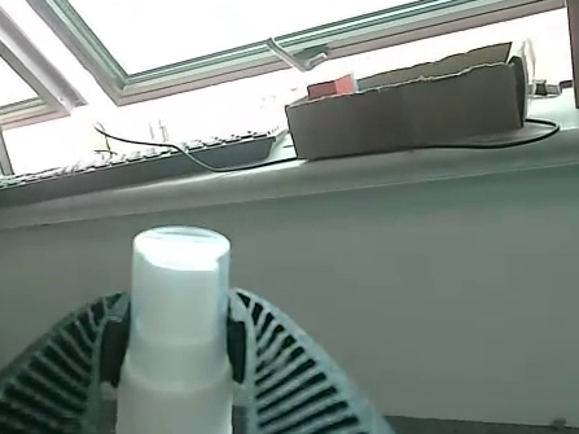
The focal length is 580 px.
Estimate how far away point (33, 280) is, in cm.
74.7
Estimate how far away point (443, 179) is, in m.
0.486
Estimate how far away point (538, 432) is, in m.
0.497
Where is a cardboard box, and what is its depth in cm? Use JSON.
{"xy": [465, 96], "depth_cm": 41.3}
